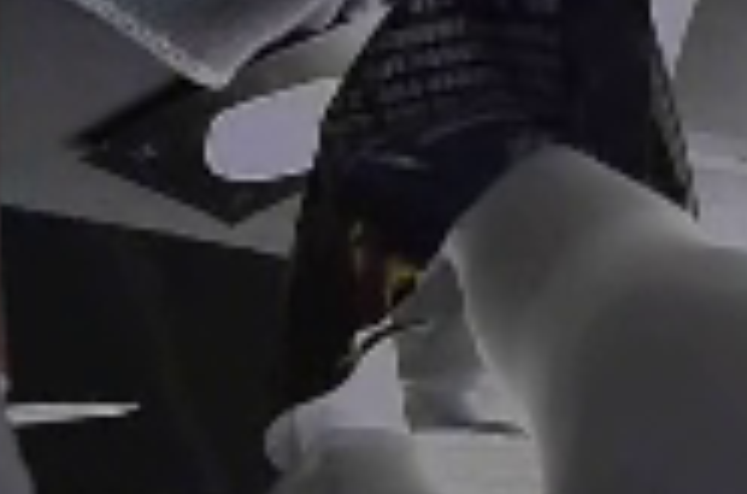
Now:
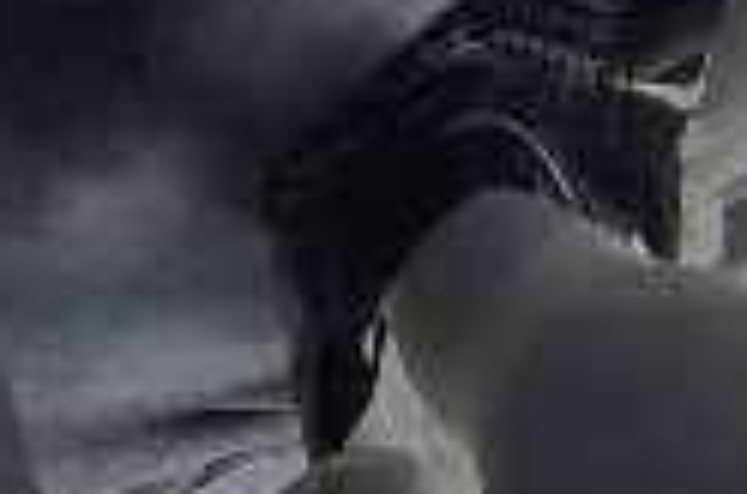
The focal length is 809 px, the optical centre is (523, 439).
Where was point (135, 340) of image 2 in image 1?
out of view
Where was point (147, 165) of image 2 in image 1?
out of view
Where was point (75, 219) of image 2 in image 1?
out of view
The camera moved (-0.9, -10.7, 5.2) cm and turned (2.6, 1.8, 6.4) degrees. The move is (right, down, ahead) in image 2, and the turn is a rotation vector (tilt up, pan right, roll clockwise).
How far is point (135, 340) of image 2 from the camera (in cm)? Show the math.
In image 1: out of view, so can't triangulate
Estimated depth ≈ 14.1 cm
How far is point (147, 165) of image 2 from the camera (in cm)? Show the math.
In image 1: out of view, so can't triangulate
Estimated depth ≈ 9.7 cm
